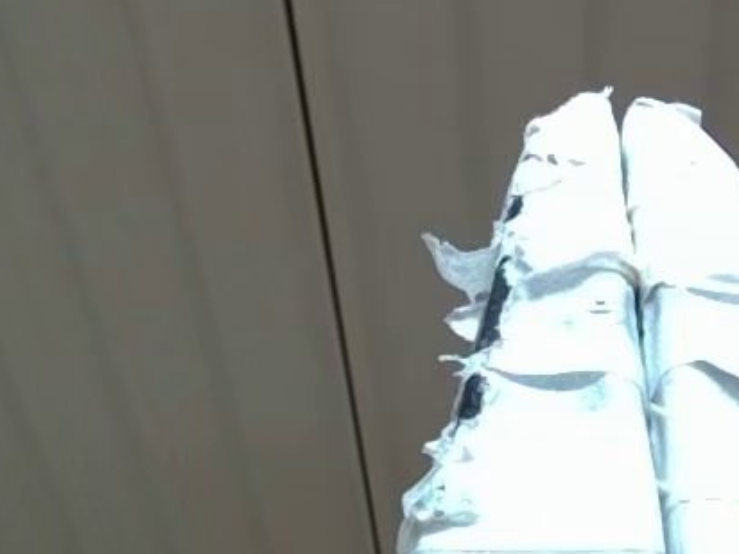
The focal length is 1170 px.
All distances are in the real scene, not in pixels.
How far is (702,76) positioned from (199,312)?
21.8 centimetres

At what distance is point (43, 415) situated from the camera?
52.3 centimetres

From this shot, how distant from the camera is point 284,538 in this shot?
0.582 m

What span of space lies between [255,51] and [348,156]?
5.3 centimetres

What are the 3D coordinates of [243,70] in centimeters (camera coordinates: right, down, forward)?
(-4.2, -7.1, 40.3)

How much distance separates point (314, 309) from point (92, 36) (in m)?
0.141

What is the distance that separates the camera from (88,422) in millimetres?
526

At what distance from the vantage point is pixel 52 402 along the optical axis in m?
0.517

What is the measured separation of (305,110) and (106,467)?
216 millimetres

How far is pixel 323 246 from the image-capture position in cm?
45.7

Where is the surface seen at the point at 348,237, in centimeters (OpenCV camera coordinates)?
(-0.6, -1.6, 45.2)

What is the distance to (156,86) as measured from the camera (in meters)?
0.409

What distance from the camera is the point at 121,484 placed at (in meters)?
0.554

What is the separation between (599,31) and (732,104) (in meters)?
0.060

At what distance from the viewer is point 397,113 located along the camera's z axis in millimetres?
414

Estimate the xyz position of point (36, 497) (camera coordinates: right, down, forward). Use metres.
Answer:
(-0.149, 0.100, 0.560)

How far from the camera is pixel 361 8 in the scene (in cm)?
38.6

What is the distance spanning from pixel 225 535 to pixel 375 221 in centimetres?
20.9
